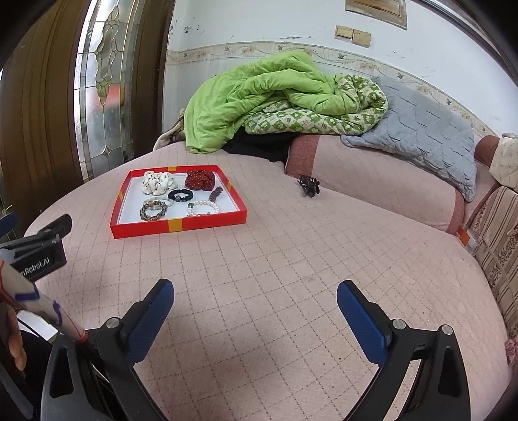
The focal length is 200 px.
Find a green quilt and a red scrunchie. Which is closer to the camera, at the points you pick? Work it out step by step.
Green quilt: pixel (275, 94), depth ≈ 68.6 cm
Red scrunchie: pixel (200, 179), depth ≈ 45.9 cm
Comparison: 45.9 < 68.6
Closer to the camera: red scrunchie
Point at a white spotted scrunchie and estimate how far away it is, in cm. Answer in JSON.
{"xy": [158, 183], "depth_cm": 41.0}
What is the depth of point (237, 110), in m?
0.666
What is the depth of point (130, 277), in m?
0.240
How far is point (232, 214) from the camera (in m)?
0.371
